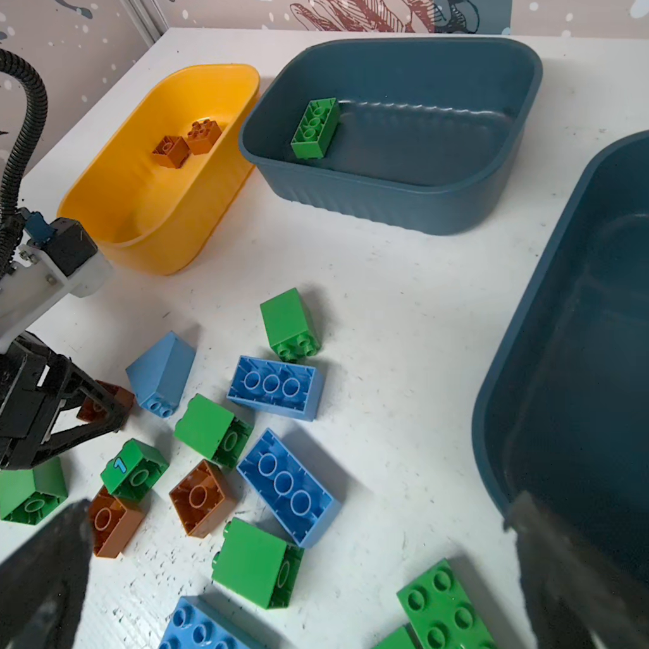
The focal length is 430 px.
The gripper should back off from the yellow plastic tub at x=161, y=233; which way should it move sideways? right
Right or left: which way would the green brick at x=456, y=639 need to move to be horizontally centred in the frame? left
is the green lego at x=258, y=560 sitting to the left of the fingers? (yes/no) yes
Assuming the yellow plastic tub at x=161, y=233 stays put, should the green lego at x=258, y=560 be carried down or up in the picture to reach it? up
